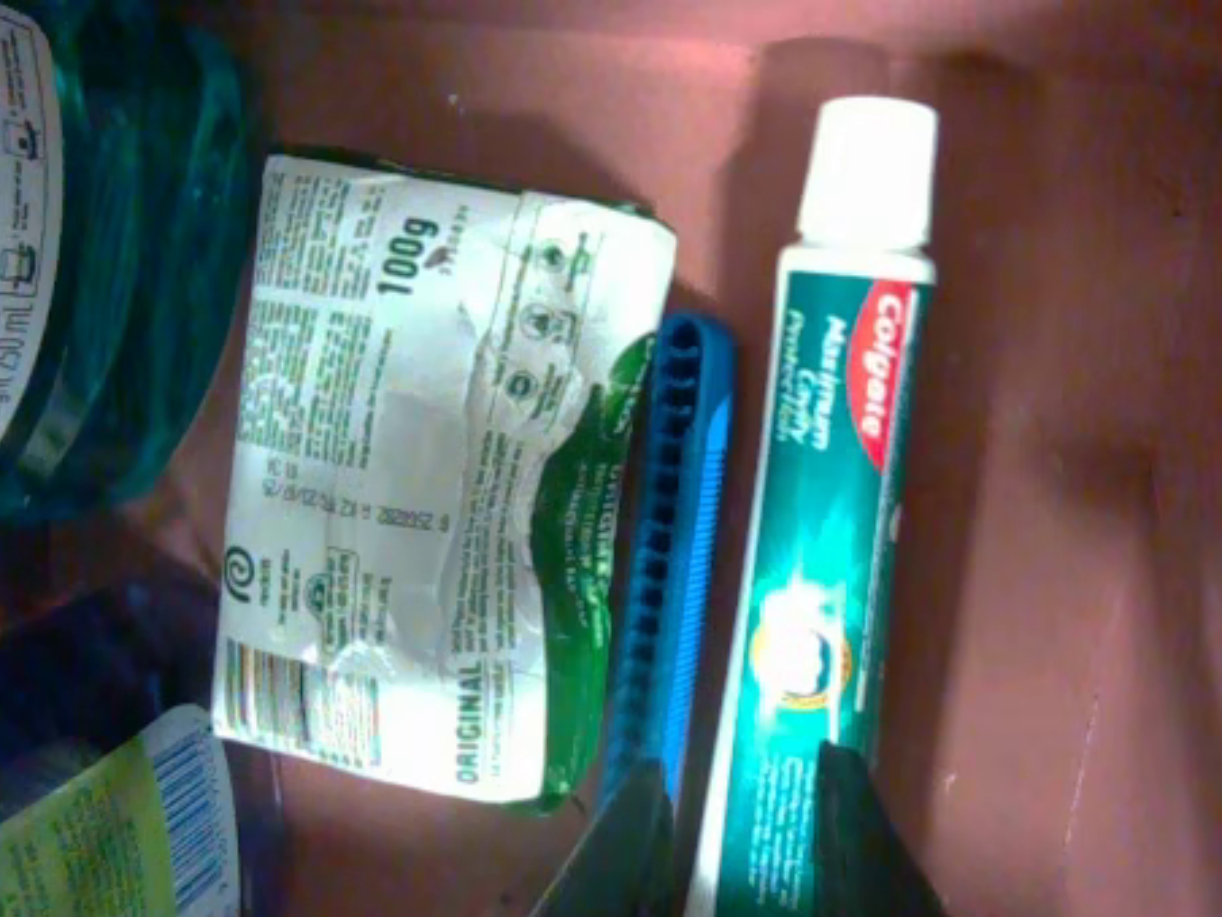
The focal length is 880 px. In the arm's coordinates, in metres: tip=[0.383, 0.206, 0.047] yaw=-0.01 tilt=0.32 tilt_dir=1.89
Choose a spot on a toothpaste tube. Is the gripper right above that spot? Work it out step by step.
Toothpaste tube: at (804, 542)
Going straight down, the gripper lands at: (731, 703)
Error right in the picture ~ 0.010 m
Error up in the picture ~ 0.023 m
Picture right, in the arm's axes = (cos(yaw), sin(yaw)) = (cos(-0.01), sin(-0.01)) = (1.000, -0.010)
Picture up, in the arm's axes = (-sin(yaw), cos(yaw)) = (0.010, 1.000)
Move = error right * picture right + error up * picture up = 0.010 * (1.000, -0.010) + 0.023 * (0.010, 1.000) = (0.010, 0.023) m
New position = tip + move = (0.383, 0.206) + (0.010, 0.023) = (0.393, 0.229) m
Length of the move = sqrt(0.010**2 + 0.023**2) = 0.025 m
Lined up (within 0.02 m)? 0.025 >= 0.02, so no
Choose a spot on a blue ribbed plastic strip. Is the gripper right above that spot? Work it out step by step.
Blue ribbed plastic strip: at (682, 515)
Going straight down, the gripper lands at: (731, 703)
Error right in the picture ~ -0.009 m
Error up in the picture ~ 0.024 m
Picture right, in the arm's axes = (cos(yaw), sin(yaw)) = (cos(-0.01), sin(-0.01)) = (1.000, -0.010)
Picture up, in the arm's axes = (-sin(yaw), cos(yaw)) = (0.010, 1.000)
Move = error right * picture right + error up * picture up = -0.009 * (1.000, -0.010) + 0.024 * (0.010, 1.000) = (-0.009, 0.024) m
New position = tip + move = (0.383, 0.206) + (-0.009, 0.024) = (0.374, 0.230) m
Length of the move = sqrt((-0.009)**2 + 0.024**2) = 0.026 m
Lined up (within 0.02 m)? 0.026 >= 0.02, so no
